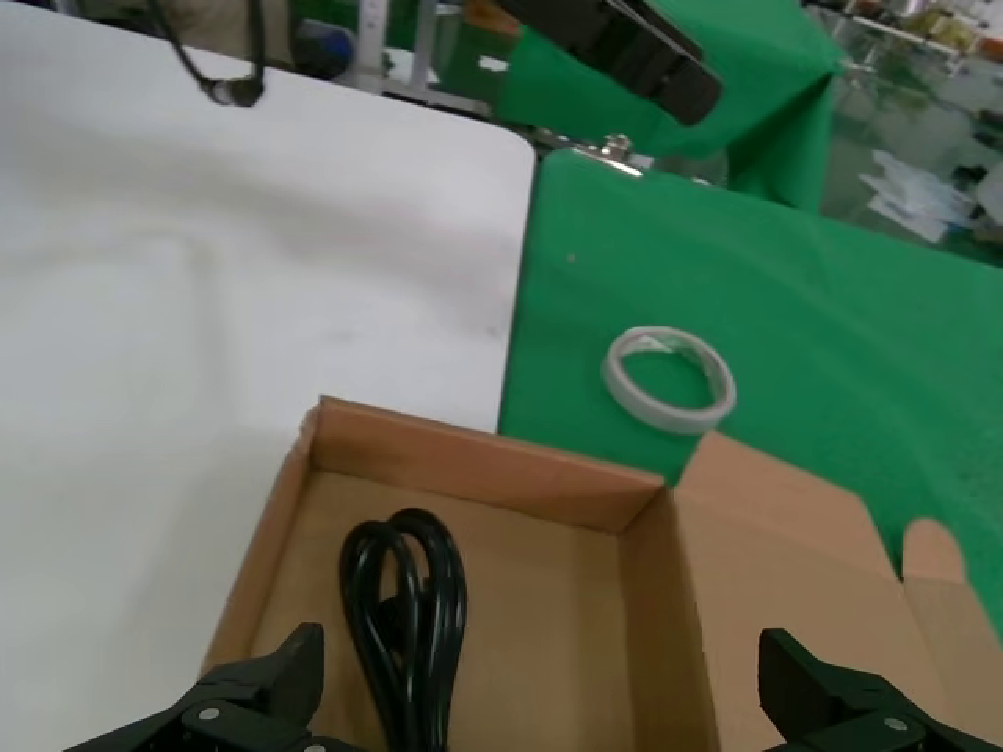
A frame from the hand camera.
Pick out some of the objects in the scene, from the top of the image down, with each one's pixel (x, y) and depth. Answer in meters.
- white tape roll: [669, 419], 0.401 m
- open cardboard box: [611, 608], 0.313 m
- coiled black cable: [408, 644], 0.241 m

